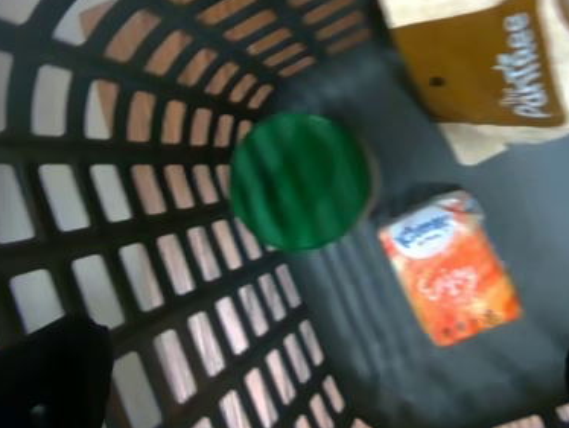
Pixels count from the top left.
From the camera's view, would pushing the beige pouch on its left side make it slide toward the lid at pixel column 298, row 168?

no

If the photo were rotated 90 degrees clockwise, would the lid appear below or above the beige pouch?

above

